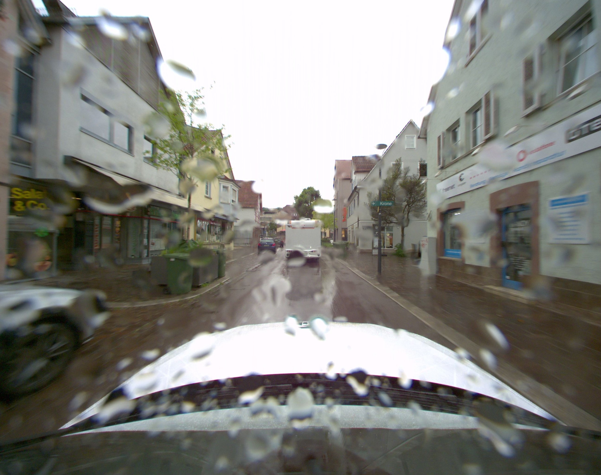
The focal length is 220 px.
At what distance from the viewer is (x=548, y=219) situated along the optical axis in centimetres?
458

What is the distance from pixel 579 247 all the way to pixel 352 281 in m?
5.04

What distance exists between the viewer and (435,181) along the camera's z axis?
9296 millimetres

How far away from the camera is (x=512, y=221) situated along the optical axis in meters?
5.66

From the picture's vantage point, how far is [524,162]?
5.13 m

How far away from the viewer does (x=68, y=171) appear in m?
7.01

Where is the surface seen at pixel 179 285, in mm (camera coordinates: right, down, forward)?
(-3333, 1292, 5995)

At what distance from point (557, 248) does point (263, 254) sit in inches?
679

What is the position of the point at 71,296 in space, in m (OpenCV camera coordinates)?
(-2.74, 0.71, 2.65)

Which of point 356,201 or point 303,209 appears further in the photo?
point 303,209

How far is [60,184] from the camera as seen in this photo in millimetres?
7491

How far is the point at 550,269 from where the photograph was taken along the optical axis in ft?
15.0

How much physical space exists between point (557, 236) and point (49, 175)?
13.0 m

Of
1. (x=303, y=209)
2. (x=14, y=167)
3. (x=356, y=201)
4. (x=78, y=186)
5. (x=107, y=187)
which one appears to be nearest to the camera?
(x=14, y=167)

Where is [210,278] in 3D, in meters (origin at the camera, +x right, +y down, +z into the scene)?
(-3.13, 1.40, 7.45)

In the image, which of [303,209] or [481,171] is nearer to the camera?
[481,171]

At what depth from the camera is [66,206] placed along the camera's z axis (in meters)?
10.6

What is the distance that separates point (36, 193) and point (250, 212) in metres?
27.0

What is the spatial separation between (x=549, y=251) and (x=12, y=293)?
26.9ft

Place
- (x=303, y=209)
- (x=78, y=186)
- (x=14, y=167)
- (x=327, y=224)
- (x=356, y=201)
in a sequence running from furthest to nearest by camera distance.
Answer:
(x=303, y=209), (x=327, y=224), (x=356, y=201), (x=78, y=186), (x=14, y=167)

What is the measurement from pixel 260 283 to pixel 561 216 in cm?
737

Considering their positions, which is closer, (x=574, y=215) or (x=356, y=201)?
(x=574, y=215)

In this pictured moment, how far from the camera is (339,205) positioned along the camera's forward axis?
3844 centimetres
